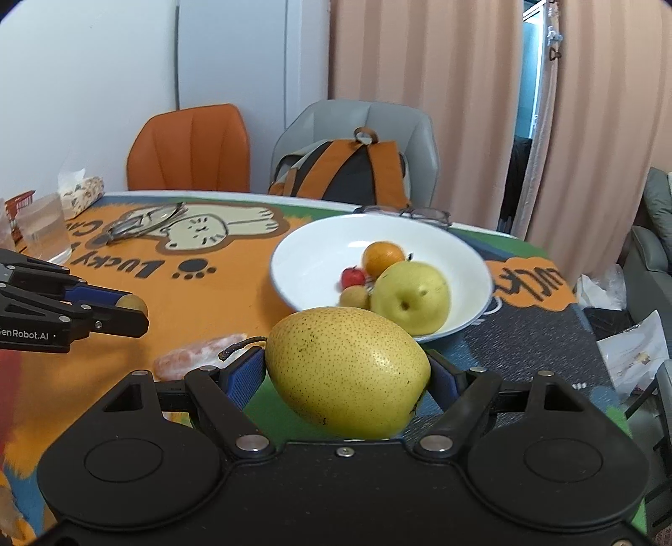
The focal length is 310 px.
Prompt: quick check: pixel <405, 275> or the big pear at <345, 370> closer to cam?
Response: the big pear at <345, 370>

Prompt: closer one? pixel <450, 383> / pixel <392, 316>
Response: pixel <450, 383>

Prompt: Which has the larger depth value, pixel <439, 203> or pixel <270, 33>?
Response: pixel <439, 203>

